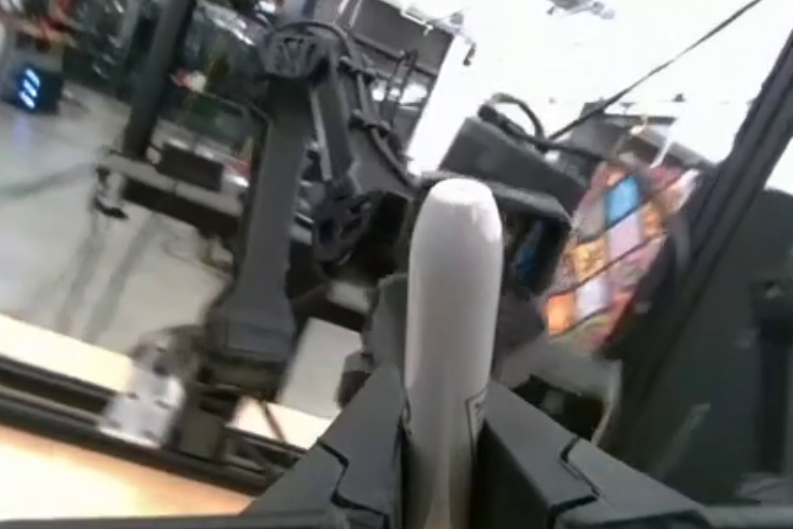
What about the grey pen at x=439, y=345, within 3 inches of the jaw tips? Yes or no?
yes

